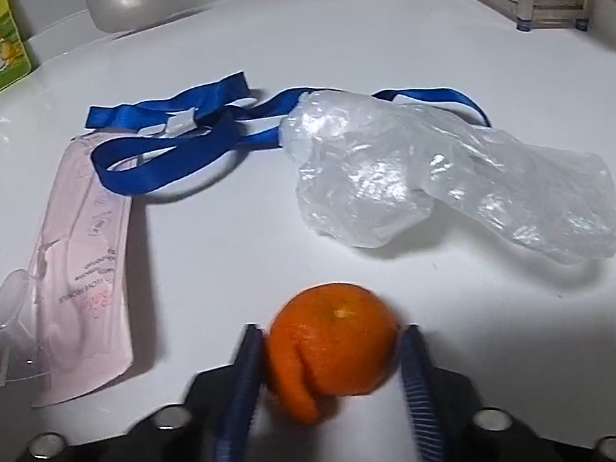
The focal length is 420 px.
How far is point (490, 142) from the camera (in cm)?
13.1
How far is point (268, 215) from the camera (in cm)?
17.6
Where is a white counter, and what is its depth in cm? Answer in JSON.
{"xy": [535, 63], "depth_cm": 25.3}
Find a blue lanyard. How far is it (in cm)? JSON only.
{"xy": [178, 139], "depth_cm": 20.2}
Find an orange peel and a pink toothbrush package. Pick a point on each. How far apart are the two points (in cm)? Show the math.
Orange peel: pixel (333, 349), depth ≈ 10.9 cm
Pink toothbrush package: pixel (82, 262), depth ≈ 16.2 cm
Difference across the image ≈ 11.1 cm
Depth difference = 16.2 − 10.9 = 5.3 cm
Total distance = √(difference across the image² + depth difference²) = √(11.1² + 5.3²) = 12.3 cm
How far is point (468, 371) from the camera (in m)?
0.12
